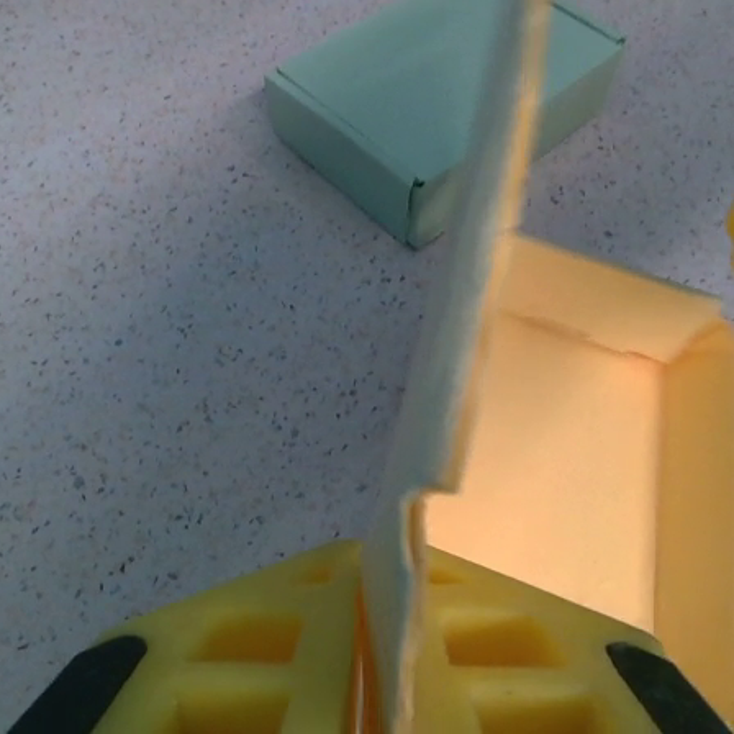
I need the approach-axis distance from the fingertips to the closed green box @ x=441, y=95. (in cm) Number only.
25.0
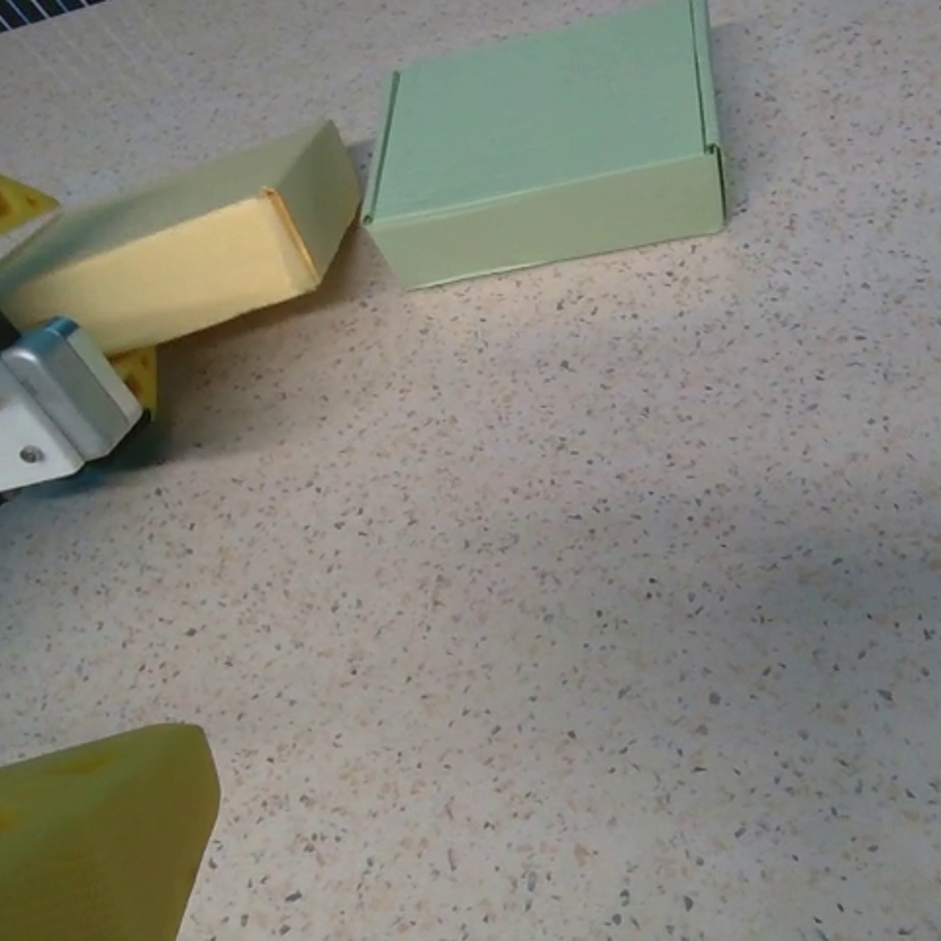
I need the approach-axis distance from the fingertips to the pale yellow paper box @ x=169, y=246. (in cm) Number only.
24.0
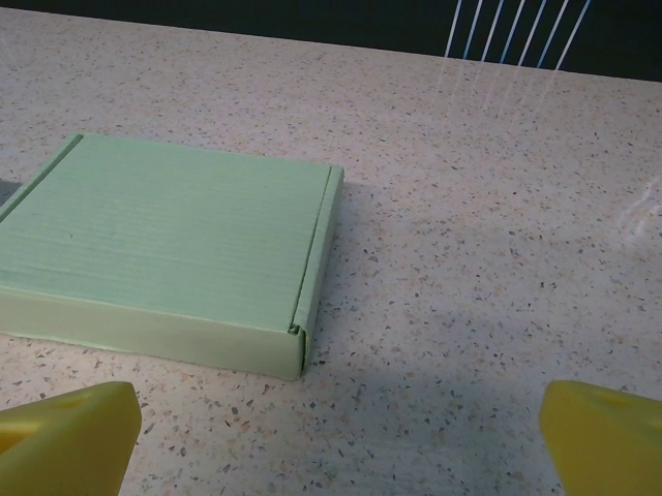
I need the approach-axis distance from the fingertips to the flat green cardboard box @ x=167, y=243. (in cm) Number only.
9.1
